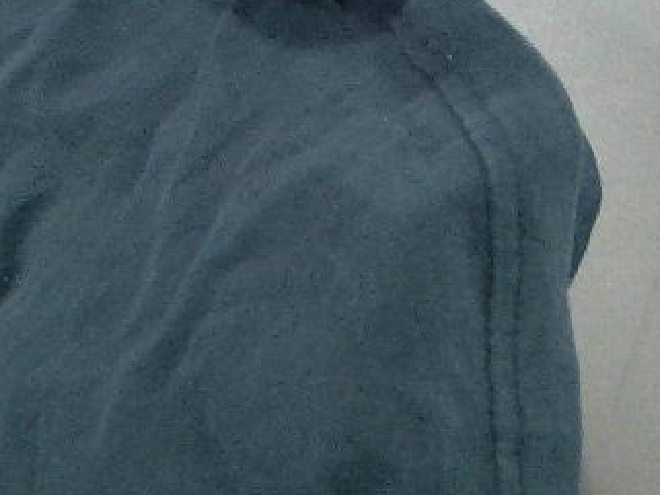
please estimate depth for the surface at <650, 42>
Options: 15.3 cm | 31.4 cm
31.4 cm
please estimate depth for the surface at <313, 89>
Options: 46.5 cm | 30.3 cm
30.3 cm
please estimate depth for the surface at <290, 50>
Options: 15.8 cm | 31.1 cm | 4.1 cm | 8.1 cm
31.1 cm
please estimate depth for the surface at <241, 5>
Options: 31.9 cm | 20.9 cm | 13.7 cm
31.9 cm
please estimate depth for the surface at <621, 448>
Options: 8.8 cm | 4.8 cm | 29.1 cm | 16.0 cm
29.1 cm
